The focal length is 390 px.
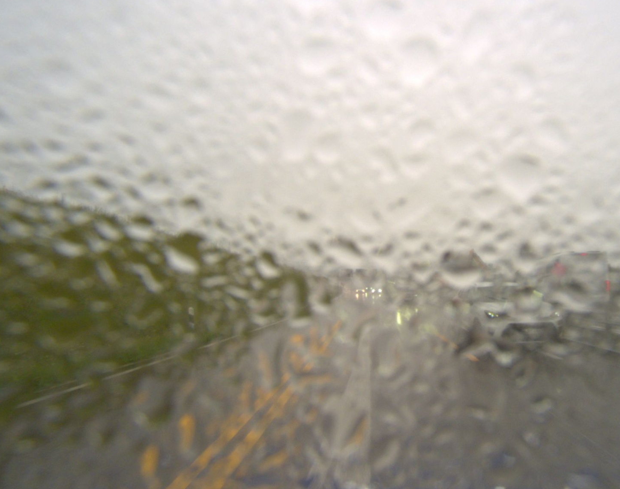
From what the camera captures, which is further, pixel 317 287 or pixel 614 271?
pixel 317 287

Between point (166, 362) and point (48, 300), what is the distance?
513 cm

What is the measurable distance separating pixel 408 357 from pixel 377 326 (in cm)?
185

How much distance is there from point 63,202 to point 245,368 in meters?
21.1

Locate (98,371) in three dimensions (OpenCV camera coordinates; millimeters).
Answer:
(-4291, 2683, 8618)

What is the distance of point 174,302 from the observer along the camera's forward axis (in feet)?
65.9

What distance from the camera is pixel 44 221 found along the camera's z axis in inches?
814

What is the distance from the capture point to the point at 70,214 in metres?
23.9

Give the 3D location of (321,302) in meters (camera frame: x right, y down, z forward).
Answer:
(1.46, 6.15, 40.46)

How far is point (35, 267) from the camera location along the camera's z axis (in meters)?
15.4

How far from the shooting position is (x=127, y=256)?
2286cm

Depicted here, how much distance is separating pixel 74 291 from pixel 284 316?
10.8m

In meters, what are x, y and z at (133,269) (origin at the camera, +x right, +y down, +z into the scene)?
(-8.73, 1.43, 21.60)

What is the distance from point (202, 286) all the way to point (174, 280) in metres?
2.30

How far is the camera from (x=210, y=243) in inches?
1762

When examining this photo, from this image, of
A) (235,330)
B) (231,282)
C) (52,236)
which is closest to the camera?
(235,330)

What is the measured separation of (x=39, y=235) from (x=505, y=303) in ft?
62.6

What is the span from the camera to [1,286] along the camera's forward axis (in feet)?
42.8

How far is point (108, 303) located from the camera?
1596cm

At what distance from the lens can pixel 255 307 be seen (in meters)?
28.9

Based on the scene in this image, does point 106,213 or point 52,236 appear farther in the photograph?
point 106,213

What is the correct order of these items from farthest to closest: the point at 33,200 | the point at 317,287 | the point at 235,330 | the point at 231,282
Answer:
1. the point at 317,287
2. the point at 231,282
3. the point at 33,200
4. the point at 235,330
